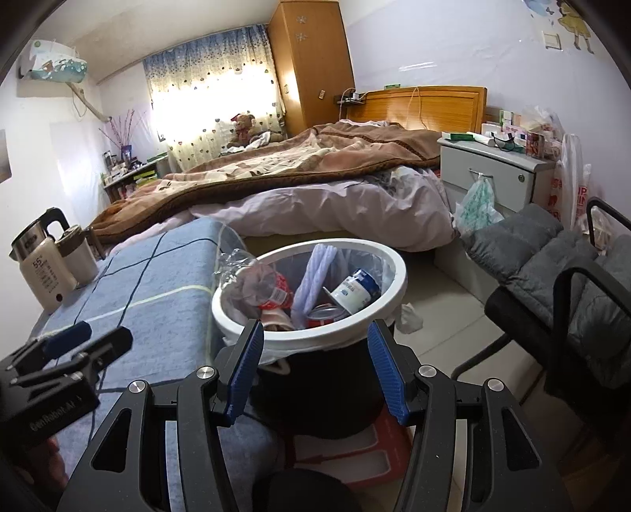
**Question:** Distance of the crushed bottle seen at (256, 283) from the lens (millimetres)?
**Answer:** 314

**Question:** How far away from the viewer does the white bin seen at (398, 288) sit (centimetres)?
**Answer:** 22

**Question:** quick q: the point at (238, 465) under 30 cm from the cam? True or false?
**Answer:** true

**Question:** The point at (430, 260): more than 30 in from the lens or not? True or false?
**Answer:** true

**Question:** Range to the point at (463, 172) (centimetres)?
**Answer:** 66

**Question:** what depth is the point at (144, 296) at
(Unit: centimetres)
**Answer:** 31

